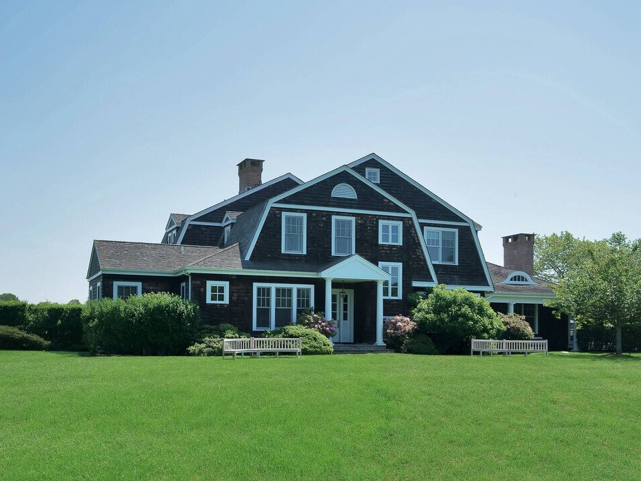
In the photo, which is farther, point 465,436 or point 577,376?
point 577,376

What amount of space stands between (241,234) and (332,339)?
5.84 m

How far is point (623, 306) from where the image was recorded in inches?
1084

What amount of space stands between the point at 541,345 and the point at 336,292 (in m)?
8.53

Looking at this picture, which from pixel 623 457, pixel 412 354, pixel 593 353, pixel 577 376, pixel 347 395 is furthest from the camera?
pixel 593 353

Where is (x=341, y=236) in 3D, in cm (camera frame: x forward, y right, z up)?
(3113, 87, 18)

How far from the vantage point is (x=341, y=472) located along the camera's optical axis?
12.0m

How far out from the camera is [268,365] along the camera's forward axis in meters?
20.2

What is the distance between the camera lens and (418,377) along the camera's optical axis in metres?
18.3

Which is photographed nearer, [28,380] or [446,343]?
[28,380]

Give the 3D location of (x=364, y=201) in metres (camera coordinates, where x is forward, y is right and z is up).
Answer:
(31.35, 1.83, 1.64)

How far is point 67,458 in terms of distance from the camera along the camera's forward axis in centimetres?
1199

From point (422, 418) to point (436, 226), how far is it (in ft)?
69.9

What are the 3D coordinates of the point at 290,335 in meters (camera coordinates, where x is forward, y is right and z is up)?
(26.31, -1.05, -3.35)

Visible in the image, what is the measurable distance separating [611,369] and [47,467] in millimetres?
15913

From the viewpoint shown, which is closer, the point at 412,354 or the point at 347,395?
the point at 347,395

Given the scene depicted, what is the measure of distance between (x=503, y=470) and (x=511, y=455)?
0.66m

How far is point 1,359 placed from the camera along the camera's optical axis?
897 inches

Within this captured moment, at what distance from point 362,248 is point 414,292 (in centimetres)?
311

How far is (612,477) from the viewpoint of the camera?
12398 millimetres

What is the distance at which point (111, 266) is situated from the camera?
2869 centimetres

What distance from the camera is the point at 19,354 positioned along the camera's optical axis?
25.1 meters

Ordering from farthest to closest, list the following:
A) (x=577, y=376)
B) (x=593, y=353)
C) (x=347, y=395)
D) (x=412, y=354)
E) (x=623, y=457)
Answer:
1. (x=593, y=353)
2. (x=412, y=354)
3. (x=577, y=376)
4. (x=347, y=395)
5. (x=623, y=457)
